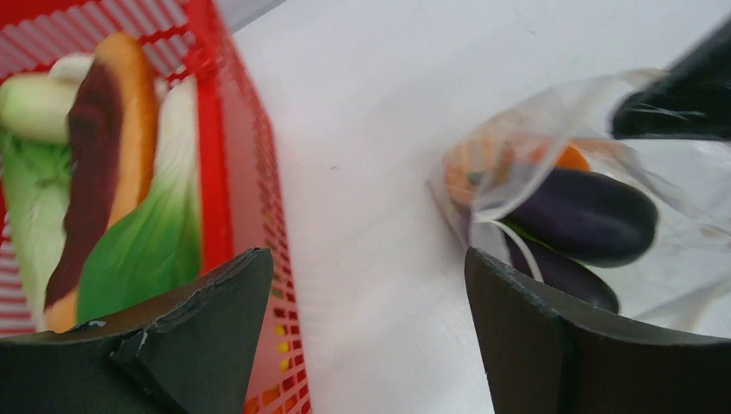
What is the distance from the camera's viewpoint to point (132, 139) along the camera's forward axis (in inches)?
11.50

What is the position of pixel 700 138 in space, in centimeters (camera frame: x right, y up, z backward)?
(15.1, 3.3, -17.0)

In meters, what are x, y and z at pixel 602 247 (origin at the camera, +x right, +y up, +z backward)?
(0.175, -0.028, -0.281)

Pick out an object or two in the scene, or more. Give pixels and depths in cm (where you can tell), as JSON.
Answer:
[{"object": "bag", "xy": [517, 165]}, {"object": "eggplant", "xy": [586, 216], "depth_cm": 28.0}]

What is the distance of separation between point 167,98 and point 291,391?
26.2 centimetres

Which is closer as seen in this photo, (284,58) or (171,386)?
(171,386)

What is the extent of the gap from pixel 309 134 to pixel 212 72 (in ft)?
0.77

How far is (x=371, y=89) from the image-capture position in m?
0.48

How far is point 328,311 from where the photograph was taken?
1.325 ft

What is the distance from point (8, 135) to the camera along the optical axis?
1.168ft

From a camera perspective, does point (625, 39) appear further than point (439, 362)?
Yes

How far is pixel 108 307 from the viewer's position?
7.68 inches

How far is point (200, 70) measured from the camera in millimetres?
239

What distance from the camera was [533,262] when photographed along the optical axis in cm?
28.7

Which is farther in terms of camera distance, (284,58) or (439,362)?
(284,58)

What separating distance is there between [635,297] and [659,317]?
2.7cm

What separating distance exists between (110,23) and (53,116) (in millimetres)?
102

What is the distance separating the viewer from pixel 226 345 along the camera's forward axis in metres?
0.10
